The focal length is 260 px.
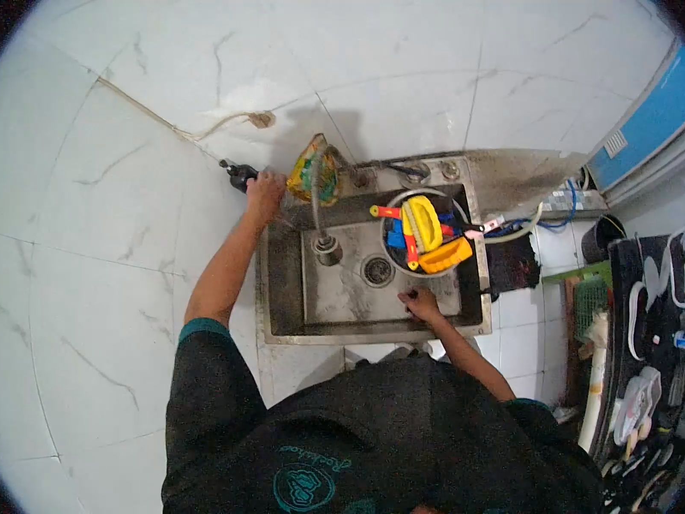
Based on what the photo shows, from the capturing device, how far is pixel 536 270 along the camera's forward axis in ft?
3.645

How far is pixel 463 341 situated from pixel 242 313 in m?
0.538

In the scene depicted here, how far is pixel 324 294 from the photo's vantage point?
2.985 ft

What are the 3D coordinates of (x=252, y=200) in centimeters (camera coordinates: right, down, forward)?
(-17.6, -11.1, 48.8)

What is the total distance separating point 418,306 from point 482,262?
0.621ft

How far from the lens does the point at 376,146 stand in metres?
0.606

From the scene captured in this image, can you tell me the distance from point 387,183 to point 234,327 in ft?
1.775

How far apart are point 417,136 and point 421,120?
66 mm

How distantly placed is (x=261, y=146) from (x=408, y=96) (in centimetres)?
34.8

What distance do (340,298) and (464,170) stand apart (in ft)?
1.818

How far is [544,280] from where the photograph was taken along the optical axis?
42.99 inches

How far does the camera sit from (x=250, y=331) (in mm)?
667

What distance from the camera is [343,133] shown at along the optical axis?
0.548 metres

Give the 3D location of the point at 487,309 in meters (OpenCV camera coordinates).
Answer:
(0.342, 0.121, 0.544)

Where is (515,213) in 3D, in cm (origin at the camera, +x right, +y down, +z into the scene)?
(82.6, -21.4, 104.8)

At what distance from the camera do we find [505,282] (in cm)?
115.7

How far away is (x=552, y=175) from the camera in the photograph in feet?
2.175

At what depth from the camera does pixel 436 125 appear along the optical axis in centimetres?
51.1
